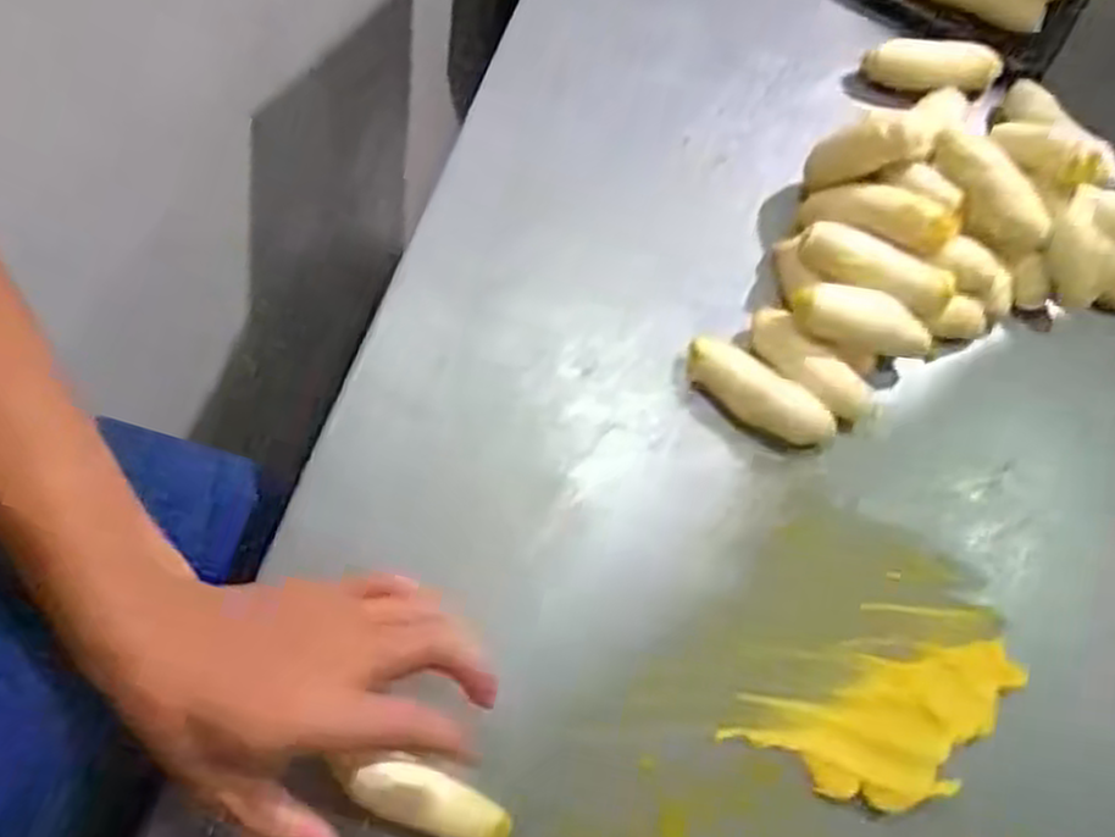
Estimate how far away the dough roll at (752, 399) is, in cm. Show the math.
Edges: (686, 351), (829, 442)
Physical size ≈ 10.0 cm
Apparent size = sqrt((829 - 686)^2 + (442 - 351)^2) = 169 px
Focal length ≈ 940 px
Depth = focal length * physical size / apparent size = 940 * 10.0 / 169 = 55.6 cm
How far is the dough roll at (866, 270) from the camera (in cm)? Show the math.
Edges: (797, 238), (952, 298)
Physical size ≈ 9.8 cm
Apparent size = sqrt((952 - 797)^2 + (298 - 238)^2) = 166 px
Depth = focal length * physical size / apparent size = 940 * 9.8 / 166 = 55.5 cm
